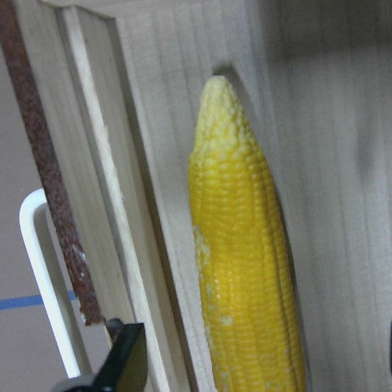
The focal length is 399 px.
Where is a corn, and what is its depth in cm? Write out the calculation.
Position in the image: (245, 264)
Edges: (194, 242), (285, 230)
Apparent size = √((285 - 194)² + (242 - 230)²) = 92 px
Physical size ≈ 4.6 cm
Depth = focal length × physical size / apparent size = 399 × 4.6 / 92 = 19.9 cm
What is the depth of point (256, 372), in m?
0.196
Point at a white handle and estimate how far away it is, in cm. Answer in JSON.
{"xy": [43, 272], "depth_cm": 19.8}
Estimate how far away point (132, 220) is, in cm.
19.7
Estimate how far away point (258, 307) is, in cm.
18.9
